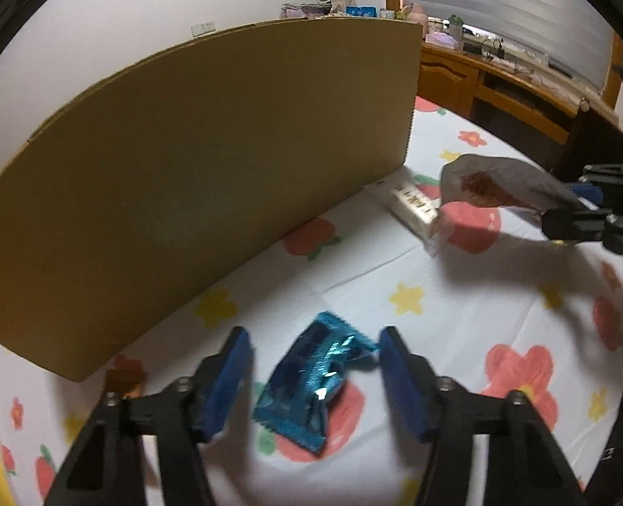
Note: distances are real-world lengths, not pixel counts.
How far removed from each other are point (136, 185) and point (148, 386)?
0.350 ft

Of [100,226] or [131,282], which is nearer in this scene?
[100,226]

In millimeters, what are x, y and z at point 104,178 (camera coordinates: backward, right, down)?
(-68, -73, -27)

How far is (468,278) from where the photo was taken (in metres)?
0.139

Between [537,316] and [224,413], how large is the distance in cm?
18.1

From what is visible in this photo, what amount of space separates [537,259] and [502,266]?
41 mm

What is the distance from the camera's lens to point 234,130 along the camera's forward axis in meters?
0.095

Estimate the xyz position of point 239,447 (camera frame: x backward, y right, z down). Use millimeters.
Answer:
(-94, -34, 89)

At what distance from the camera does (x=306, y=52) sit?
87mm

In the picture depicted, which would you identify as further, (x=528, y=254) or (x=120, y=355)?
(x=528, y=254)

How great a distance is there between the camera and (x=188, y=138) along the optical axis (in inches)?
3.30

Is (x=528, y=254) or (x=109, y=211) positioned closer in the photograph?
(x=109, y=211)

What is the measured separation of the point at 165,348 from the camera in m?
0.126

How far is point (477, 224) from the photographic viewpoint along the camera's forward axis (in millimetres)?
165

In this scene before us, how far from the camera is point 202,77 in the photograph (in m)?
0.070

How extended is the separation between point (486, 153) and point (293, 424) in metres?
0.300

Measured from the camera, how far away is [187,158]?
0.293 ft

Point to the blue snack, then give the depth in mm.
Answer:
(314,387), 97 mm
